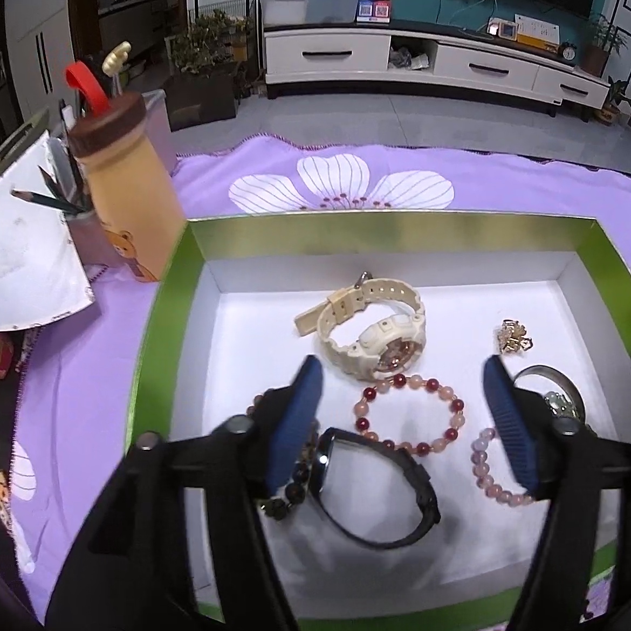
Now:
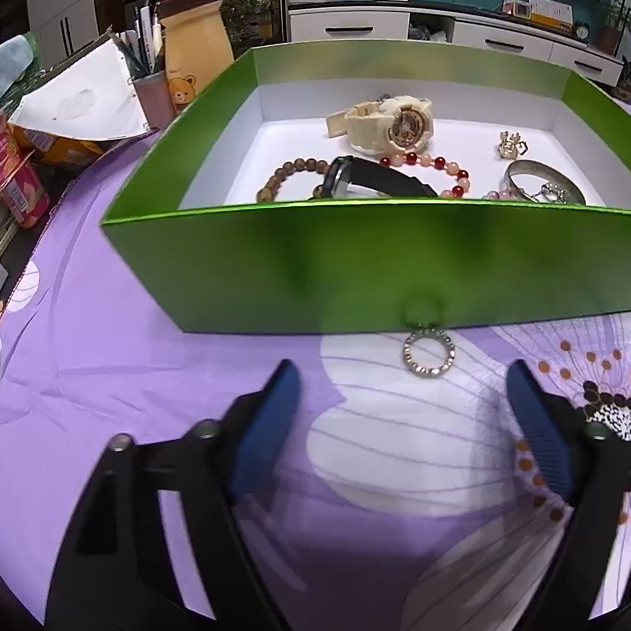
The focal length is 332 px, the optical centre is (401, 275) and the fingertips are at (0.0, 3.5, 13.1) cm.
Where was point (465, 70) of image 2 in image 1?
[463, 237]
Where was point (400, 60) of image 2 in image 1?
[382, 232]
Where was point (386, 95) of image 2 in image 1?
[367, 278]
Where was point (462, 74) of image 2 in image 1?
[459, 243]
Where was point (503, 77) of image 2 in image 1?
[507, 238]
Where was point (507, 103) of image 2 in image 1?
[510, 262]
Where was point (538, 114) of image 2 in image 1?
[545, 267]
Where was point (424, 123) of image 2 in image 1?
[415, 346]
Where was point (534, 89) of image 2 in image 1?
[542, 245]
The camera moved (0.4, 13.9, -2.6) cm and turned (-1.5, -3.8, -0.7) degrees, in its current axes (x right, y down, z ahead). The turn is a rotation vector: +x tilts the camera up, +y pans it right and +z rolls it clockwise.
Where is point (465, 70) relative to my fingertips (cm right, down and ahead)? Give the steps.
Same point in image 1: (463, 237)
Lens distortion: too large to triangulate
Depth by eye: about 23.0 cm
Right of the camera: about 5.3 cm
Down from the camera: about -16.7 cm
From the fingertips = (right, down, depth) - fingertips = (5.3, -16.7, 23.0) - (0.0, 3.5, 13.1) = (5.3, -20.2, 9.9) cm
Between the fingers? no
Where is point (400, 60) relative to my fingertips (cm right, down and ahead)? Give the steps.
Same point in image 1: (382, 232)
Lens distortion: too large to triangulate
Depth by eye: about 22.1 cm
Right of the camera: about -0.1 cm
Down from the camera: about -16.9 cm
From the fingertips = (right, down, depth) - fingertips = (-0.1, -16.9, 22.1) - (0.0, 3.5, 13.1) = (-0.1, -20.4, 9.0) cm
Between the fingers? no
